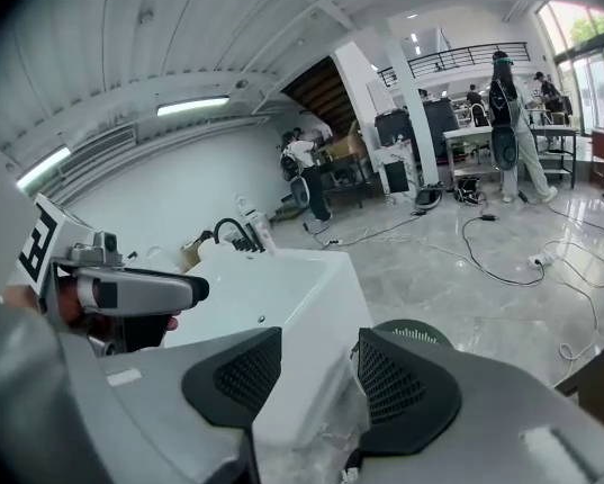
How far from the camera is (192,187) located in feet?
9.99

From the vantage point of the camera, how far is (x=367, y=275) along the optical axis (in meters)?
1.24

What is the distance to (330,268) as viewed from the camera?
0.58 metres

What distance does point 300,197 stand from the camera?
233.9 centimetres

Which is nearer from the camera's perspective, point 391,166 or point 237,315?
point 237,315

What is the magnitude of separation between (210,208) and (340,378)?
3.59 m

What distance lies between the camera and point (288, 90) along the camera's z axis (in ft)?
9.48

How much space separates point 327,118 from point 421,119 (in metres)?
2.67

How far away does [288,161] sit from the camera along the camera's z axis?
231.7cm

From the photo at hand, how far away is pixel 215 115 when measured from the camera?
9.673ft

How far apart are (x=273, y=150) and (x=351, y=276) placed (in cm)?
459.3

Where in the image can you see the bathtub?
(298, 302)

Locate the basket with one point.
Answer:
(411,330)

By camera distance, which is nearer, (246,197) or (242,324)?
(242,324)

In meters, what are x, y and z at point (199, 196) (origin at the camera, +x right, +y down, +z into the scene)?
(-2.045, -0.905, 3.141)

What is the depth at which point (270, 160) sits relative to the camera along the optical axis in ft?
13.87

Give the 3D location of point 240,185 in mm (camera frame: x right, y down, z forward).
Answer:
(-1412, -1283, 3722)

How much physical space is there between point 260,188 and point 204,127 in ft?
5.96

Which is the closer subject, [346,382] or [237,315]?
[346,382]
